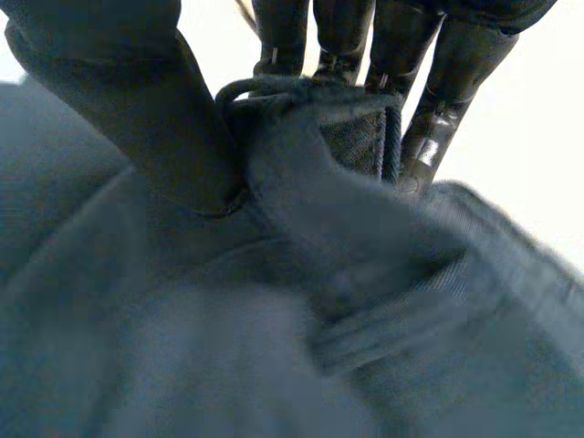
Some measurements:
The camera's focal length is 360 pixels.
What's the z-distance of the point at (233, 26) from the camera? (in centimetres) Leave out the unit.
46.0

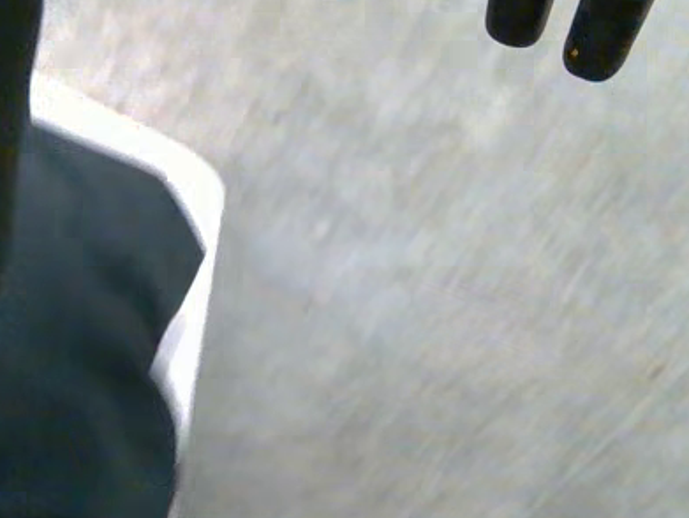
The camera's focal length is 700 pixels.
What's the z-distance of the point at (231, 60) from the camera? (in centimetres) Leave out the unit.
55.7

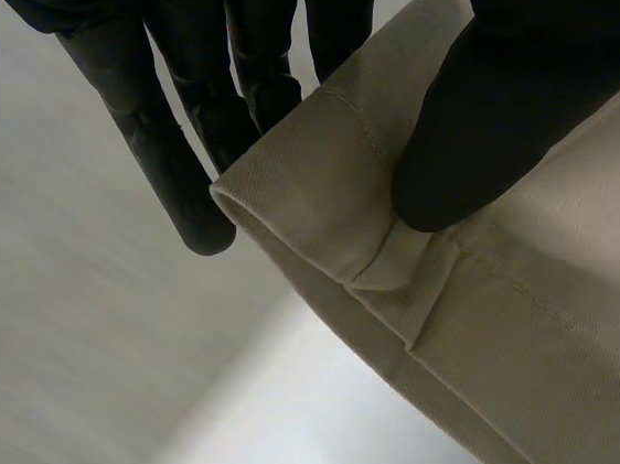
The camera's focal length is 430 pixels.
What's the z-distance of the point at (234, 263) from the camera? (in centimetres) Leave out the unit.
61.8

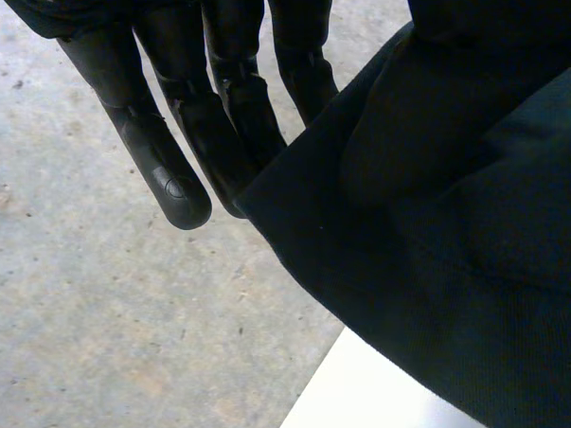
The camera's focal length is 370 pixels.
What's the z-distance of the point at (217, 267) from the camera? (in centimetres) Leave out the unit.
44.0

